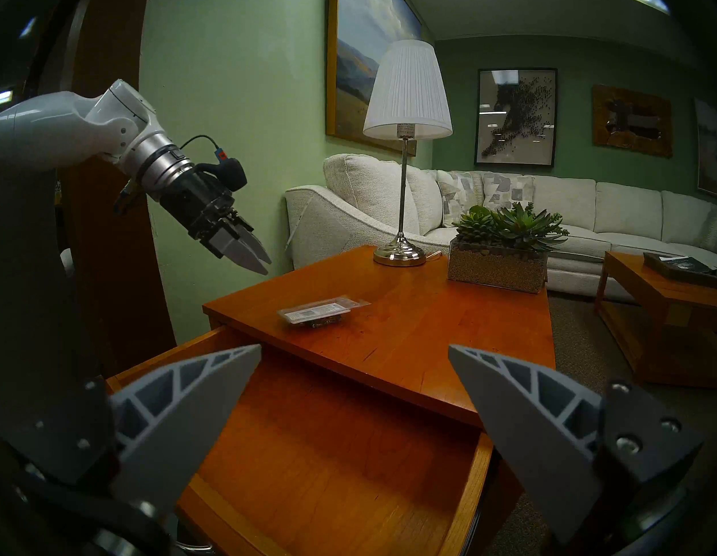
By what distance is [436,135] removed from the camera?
0.695 metres

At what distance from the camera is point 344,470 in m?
0.307

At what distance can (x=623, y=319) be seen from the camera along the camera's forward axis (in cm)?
147.2

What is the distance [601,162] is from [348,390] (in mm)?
3389

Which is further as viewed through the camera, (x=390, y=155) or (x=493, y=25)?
(x=493, y=25)

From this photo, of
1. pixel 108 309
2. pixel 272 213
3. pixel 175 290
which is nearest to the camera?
pixel 108 309

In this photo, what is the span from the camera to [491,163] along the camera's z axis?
2.869m

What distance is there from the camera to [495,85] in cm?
260.1

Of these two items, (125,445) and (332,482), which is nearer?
(125,445)

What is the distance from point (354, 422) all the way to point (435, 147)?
130.79 inches

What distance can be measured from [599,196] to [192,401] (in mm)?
3184

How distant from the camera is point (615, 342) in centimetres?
138.5

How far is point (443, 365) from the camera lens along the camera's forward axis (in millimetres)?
337

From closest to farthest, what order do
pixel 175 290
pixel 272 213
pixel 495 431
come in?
pixel 495 431 → pixel 175 290 → pixel 272 213

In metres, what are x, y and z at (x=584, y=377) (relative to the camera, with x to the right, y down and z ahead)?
(1.058, 0.469, 1.148)

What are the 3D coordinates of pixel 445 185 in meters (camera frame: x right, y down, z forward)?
(0.664, -0.705, 2.075)

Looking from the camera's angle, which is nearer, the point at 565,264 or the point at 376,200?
the point at 376,200

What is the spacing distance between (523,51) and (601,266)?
7.628 feet

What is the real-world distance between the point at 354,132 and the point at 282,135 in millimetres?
546

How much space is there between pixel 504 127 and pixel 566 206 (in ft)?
3.551

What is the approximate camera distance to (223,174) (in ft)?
1.160

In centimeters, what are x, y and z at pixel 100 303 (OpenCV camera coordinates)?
(-63.2, 6.3, 58.6)

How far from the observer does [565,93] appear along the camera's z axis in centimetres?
231.5
